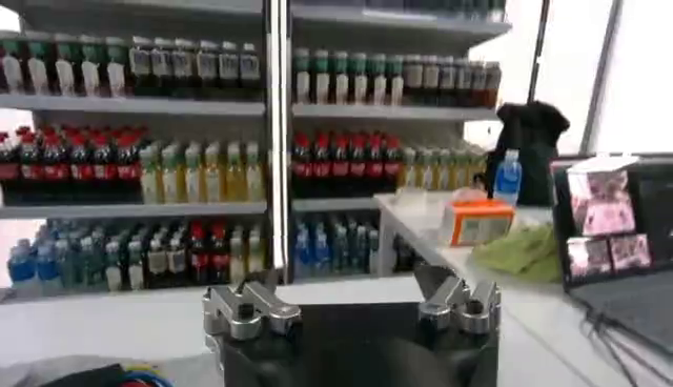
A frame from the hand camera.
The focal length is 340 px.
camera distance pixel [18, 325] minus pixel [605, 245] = -0.17 m.
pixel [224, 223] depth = 1.42 m.
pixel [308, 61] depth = 1.26 m.
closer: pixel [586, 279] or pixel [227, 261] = Pixel [586, 279].
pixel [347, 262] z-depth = 1.45 m.
